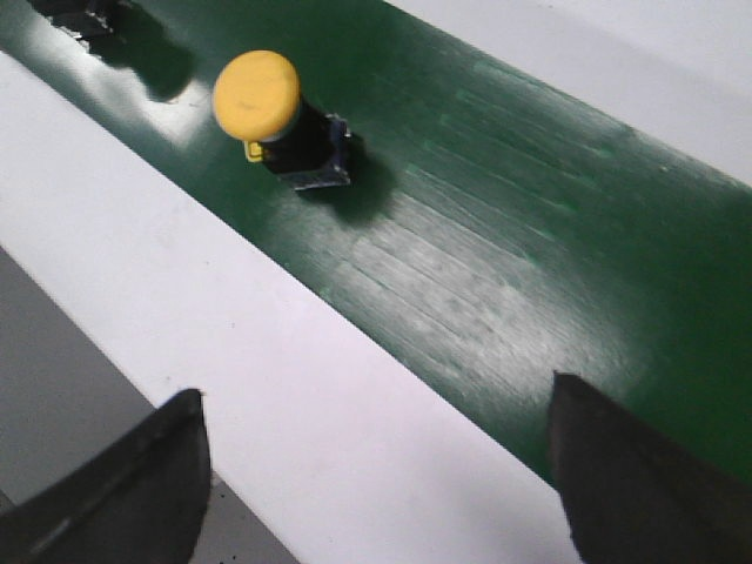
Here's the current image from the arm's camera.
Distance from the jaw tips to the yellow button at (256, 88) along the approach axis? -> Along where the gripper points, the separation between its tips and the yellow button at (256, 88) is 5.1 in.
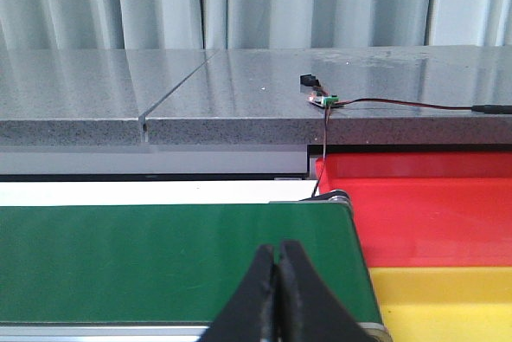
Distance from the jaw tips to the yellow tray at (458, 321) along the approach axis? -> Along where the gripper points, the separation between its tips and the yellow tray at (458, 321) is 7.3 in.
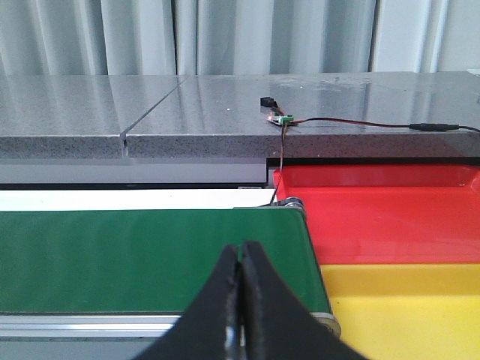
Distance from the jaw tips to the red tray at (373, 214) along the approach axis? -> Along where the gripper points, the separation between its tips and the red tray at (373, 214) is 14.5 in.
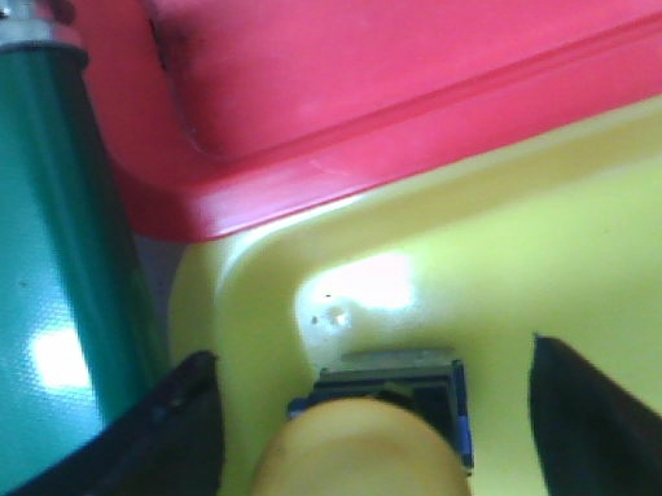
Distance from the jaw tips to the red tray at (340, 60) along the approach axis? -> Along where the gripper points, the separation between its tips and the red tray at (340, 60) is 3.6 in.
